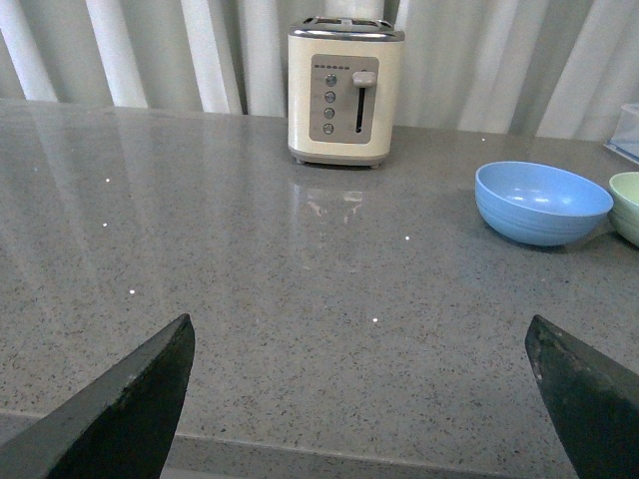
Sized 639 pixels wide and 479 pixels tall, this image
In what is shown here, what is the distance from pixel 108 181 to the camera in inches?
20.66

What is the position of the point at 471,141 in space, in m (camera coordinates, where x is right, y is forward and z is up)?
(0.281, 0.732, 0.192)

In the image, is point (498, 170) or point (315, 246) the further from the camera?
point (498, 170)

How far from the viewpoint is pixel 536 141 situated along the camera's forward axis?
75.1 centimetres

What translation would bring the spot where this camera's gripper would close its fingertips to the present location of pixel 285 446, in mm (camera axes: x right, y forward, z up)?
(-29, 128, -95)

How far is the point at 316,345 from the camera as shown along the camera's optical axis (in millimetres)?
295

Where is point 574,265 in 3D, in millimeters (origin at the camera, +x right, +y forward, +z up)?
(256, 396, -21)

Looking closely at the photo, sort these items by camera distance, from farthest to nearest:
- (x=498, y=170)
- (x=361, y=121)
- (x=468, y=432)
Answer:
(x=361, y=121), (x=498, y=170), (x=468, y=432)

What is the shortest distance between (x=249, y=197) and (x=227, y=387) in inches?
11.20

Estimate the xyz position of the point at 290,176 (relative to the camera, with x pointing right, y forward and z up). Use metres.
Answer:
(-0.041, 0.561, 0.097)

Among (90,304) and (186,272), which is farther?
(186,272)

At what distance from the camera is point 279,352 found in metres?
0.288

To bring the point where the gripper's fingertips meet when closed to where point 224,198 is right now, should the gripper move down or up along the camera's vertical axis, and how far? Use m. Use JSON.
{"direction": "up", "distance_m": 0.080}

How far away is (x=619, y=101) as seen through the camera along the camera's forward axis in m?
0.719

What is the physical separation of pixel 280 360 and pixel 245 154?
1.388ft

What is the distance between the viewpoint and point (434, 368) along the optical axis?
11.06 inches

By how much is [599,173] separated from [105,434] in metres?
0.753

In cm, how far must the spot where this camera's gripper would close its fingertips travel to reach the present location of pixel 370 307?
23.6

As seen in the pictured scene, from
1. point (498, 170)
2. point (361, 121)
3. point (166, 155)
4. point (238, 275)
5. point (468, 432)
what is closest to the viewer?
point (468, 432)

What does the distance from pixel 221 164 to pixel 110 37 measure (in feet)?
1.279

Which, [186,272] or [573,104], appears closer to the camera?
[186,272]

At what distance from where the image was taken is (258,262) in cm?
38.1

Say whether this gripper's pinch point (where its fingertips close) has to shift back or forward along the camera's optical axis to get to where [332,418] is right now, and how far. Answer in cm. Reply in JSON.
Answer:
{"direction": "forward", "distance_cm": 14.4}

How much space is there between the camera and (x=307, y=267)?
378 millimetres

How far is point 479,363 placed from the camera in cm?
28.6

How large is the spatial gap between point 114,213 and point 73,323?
18.3 cm

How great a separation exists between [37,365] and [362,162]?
444 millimetres
